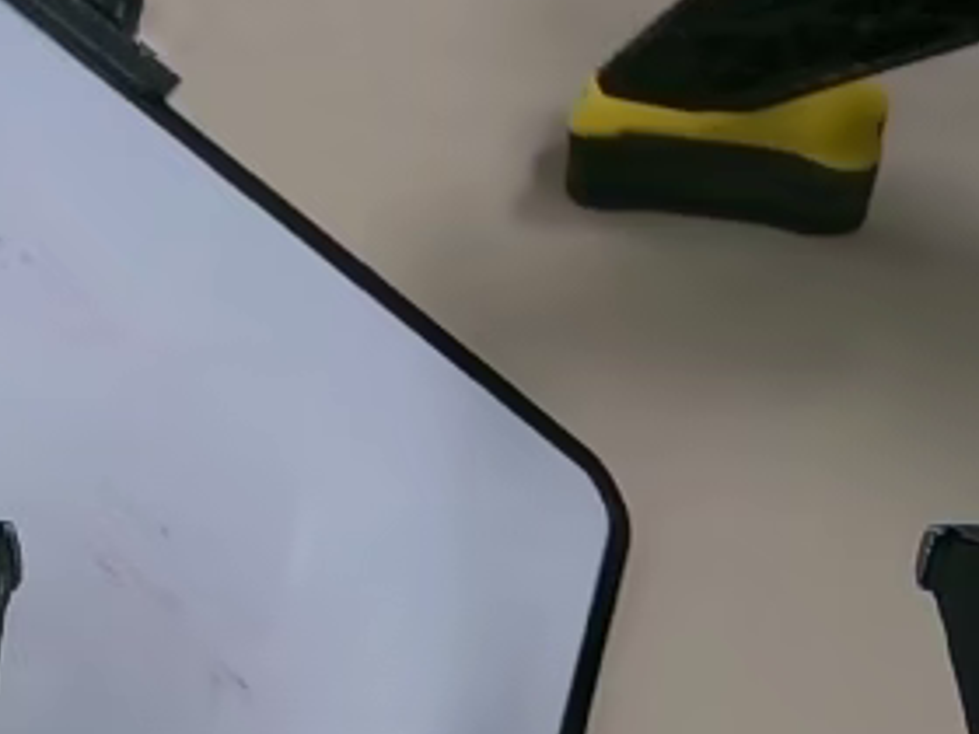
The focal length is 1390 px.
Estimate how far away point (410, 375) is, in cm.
24.5
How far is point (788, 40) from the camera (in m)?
0.26
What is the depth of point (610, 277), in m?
0.32
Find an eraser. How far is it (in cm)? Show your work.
Pixel: (725, 148)
Edge pixels: (568, 153), (879, 157)
Apparent size = √((879 − 568)² + (157 − 153)²) = 311 px
Physical size ≈ 6.9 cm
Distance from the camera = focal length × physical size ÷ apparent size = 1390 × 6.9 ÷ 311 = 30.8 cm
